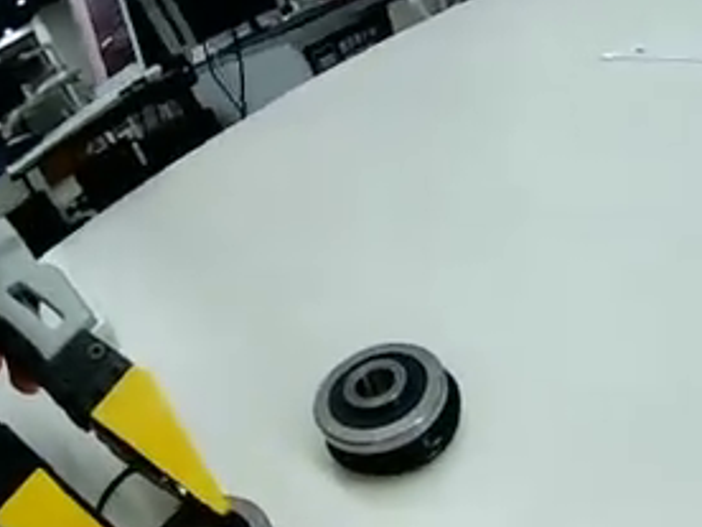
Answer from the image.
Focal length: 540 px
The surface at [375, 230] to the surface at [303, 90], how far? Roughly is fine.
about 481 millimetres

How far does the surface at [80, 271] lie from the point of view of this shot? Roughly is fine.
about 437 millimetres

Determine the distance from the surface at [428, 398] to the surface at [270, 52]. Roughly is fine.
about 2328 millimetres

